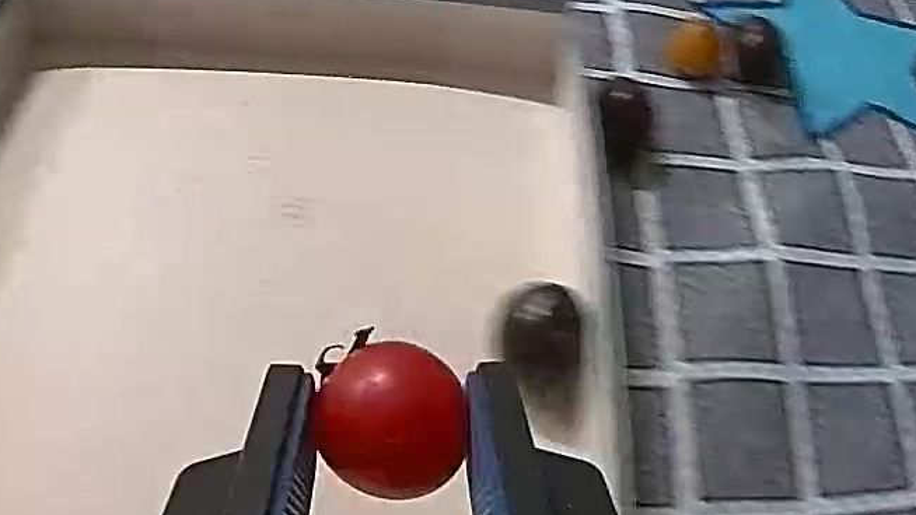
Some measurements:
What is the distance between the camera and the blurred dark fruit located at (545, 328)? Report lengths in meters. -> 0.217
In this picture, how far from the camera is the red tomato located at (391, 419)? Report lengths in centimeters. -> 10.9
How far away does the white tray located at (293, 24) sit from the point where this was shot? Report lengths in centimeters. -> 30.6
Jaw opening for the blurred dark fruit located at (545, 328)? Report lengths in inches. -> 0.9
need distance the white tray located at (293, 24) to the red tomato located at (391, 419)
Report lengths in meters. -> 0.216
